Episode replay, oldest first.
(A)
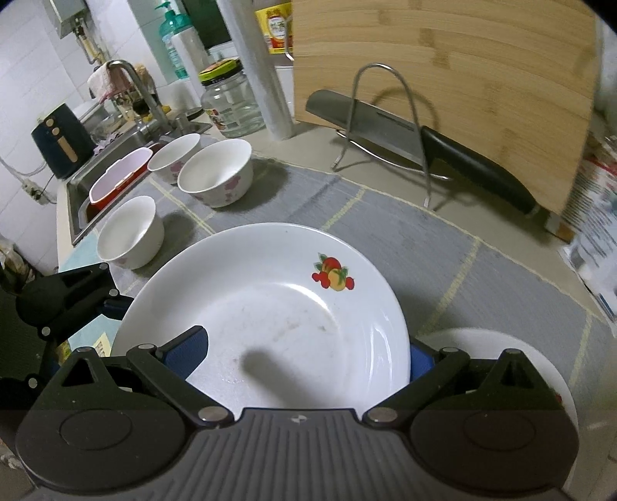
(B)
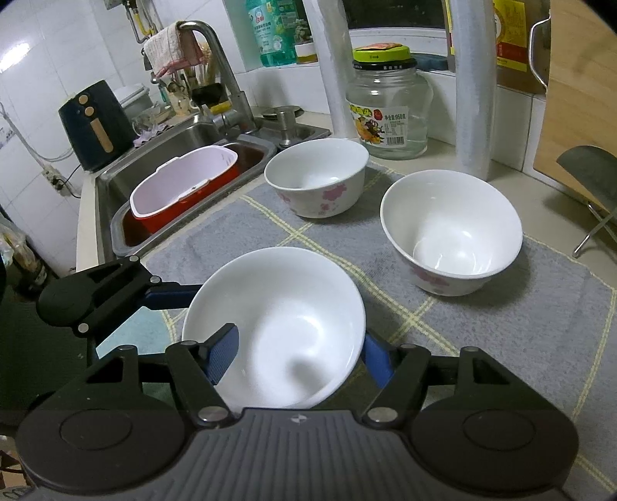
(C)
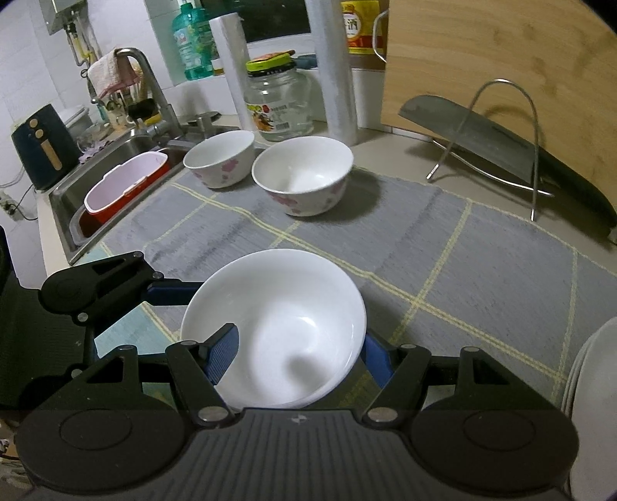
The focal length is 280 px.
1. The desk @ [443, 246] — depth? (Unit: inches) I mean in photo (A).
10.0
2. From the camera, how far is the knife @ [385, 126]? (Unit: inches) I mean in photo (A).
10.6
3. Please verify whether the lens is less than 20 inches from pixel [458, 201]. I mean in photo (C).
Yes
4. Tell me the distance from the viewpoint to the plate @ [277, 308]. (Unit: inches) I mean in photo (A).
6.5
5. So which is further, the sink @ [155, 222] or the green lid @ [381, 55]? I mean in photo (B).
sink
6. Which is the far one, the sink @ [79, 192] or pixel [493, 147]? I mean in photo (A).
sink @ [79, 192]
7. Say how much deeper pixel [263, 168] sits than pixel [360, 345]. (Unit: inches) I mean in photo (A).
10.8
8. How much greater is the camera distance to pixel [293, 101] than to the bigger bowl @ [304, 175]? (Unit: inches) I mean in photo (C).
2.3
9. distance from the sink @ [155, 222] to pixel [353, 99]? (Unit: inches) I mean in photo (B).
12.7
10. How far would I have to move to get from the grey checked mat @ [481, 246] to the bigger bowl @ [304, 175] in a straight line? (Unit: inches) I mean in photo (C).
8.8
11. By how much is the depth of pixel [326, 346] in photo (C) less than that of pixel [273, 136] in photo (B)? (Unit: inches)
13.6
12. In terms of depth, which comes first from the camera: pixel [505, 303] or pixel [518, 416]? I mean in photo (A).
pixel [518, 416]
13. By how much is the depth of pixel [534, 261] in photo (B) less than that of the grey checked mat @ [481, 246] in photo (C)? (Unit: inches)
2.0
